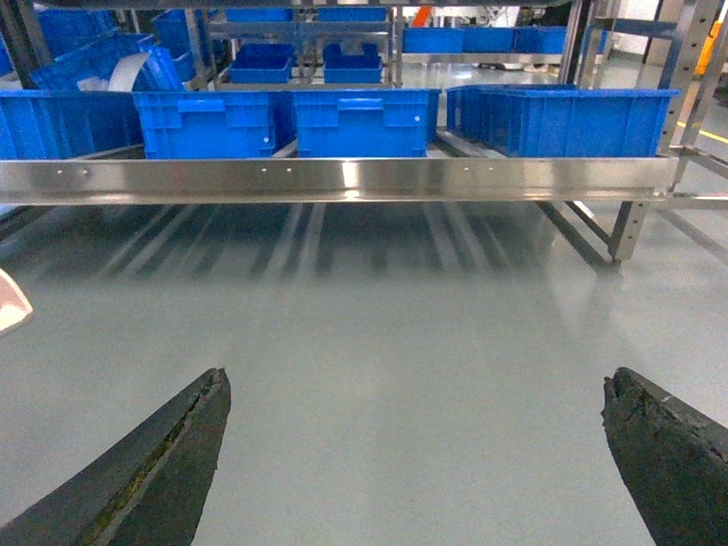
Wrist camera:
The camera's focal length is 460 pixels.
- Calculate the distance from the surface at [686, 485] to the surface at [678, 59]. (Unit: centimetres) Tell me briefly.
- Just about 132.8 cm.
- What's the distance from my viewpoint to the surface at [678, 59] in centimetres? Tell me briefly.
- Roughly 107.0 cm.
- Can you tell how far the surface at [686, 485] is from the camera in centimetres? Tell me briefly.
- About 7.5 cm.
